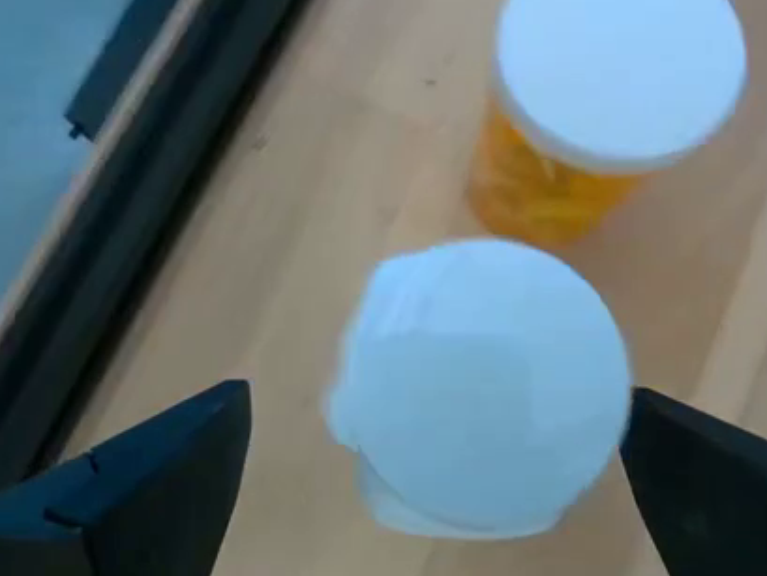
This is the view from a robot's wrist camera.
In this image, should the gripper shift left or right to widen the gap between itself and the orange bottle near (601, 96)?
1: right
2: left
2
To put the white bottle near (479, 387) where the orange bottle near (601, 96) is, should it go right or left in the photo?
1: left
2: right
2
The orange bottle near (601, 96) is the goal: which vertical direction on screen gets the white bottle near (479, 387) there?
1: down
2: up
2
